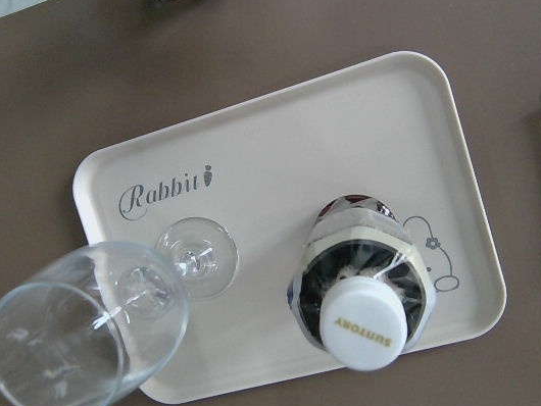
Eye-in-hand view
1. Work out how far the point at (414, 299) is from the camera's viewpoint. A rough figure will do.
19 cm.
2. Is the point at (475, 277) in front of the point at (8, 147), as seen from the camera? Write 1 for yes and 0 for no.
1
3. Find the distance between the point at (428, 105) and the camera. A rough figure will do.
35 cm.
